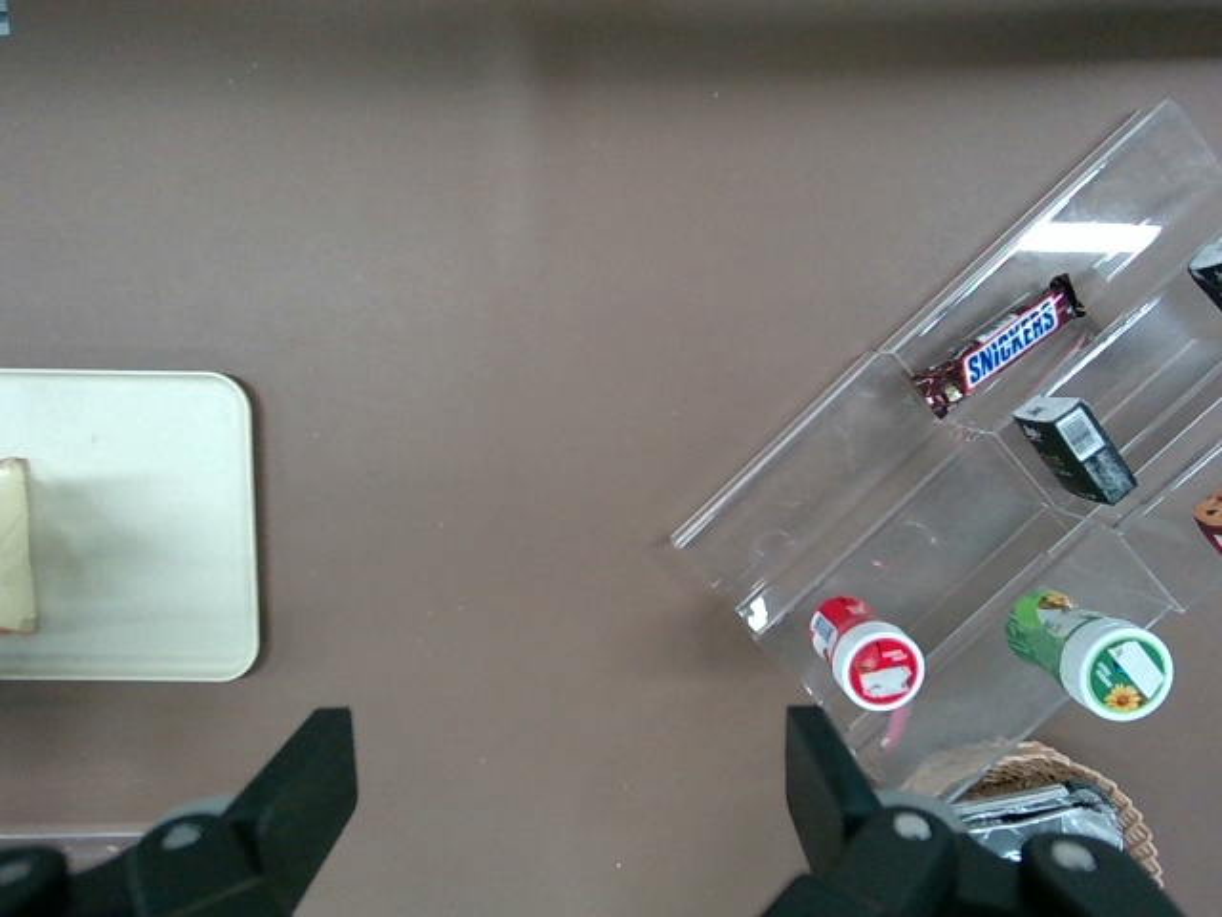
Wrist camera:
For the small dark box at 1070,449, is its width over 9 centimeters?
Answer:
Nope
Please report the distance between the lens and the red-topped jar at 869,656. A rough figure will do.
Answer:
44 centimeters
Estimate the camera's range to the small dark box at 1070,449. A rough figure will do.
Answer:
47 centimeters
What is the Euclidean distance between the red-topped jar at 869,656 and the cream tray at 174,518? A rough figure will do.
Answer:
54 centimeters
